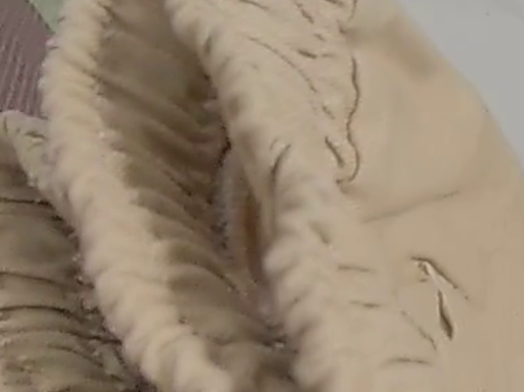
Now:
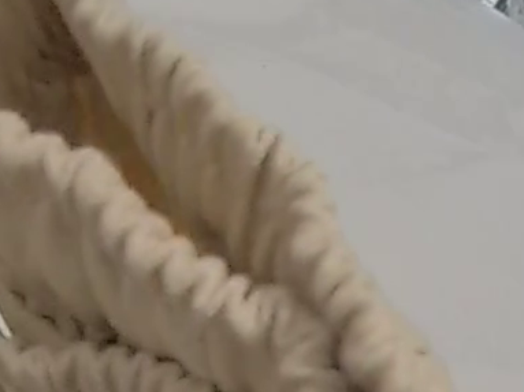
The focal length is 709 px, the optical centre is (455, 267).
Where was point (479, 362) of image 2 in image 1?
out of view
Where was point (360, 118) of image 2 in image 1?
out of view
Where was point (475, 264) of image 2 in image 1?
out of view
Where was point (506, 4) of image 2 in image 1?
out of view
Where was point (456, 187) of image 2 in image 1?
out of view
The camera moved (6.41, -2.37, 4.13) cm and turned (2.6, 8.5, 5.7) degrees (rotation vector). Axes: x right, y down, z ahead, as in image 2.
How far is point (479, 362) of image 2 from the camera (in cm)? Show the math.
Same point in image 1: out of view, so can't triangulate
Depth ≈ 39.0 cm
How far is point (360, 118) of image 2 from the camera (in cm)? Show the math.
Same point in image 1: out of view, so can't triangulate
Depth ≈ 53.3 cm
